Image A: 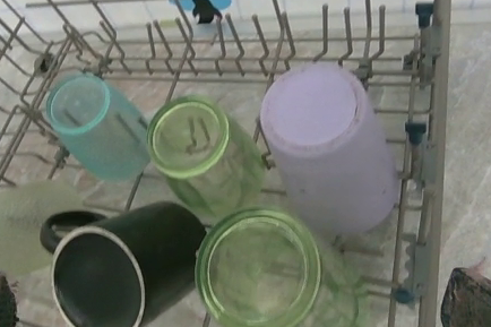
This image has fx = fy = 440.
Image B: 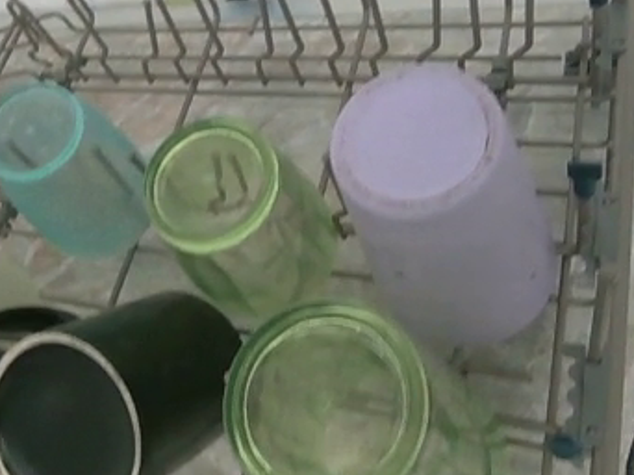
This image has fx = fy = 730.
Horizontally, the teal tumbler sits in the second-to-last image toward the left.
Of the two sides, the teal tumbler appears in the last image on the left.
